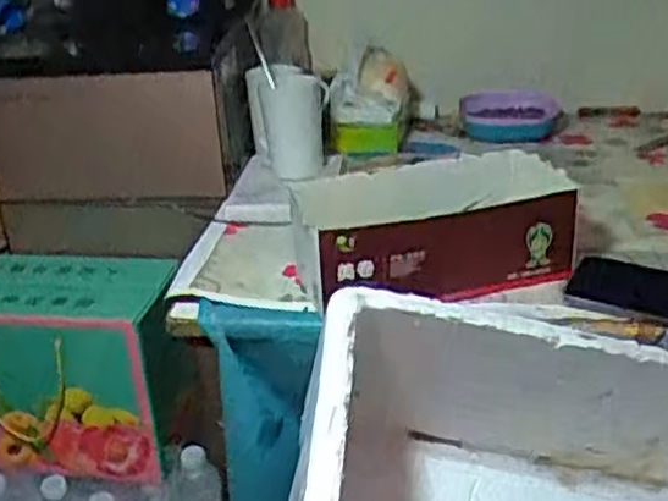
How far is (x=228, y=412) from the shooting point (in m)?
0.859

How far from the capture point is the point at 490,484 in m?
0.813

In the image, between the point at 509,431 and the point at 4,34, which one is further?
the point at 4,34

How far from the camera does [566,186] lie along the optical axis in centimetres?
85.0

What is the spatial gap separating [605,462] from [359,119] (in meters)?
0.506

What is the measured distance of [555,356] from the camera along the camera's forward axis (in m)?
0.709

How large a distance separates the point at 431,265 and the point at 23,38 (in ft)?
2.343

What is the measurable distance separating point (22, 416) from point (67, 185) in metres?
0.297

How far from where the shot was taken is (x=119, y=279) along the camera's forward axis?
1021mm

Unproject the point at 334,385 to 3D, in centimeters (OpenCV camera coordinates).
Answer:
(0.0, 10.2, 64.6)

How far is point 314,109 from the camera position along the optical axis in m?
1.051

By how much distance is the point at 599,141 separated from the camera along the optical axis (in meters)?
1.139

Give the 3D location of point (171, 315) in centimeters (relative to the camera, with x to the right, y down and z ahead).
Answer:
(-15.5, 6.2, 80.4)

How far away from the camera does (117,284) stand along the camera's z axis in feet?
3.328

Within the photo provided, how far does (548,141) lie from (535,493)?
0.536 meters

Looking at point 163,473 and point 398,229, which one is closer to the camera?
point 398,229

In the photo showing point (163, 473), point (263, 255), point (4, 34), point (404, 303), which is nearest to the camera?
point (404, 303)

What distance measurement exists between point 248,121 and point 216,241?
0.256m

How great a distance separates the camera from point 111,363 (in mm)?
973

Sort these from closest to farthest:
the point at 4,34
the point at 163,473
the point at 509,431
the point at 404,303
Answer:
the point at 404,303
the point at 509,431
the point at 163,473
the point at 4,34

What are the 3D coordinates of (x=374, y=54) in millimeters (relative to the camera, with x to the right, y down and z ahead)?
(51, -248, 1081)

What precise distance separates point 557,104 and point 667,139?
16.5 cm

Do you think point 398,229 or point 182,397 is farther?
point 182,397
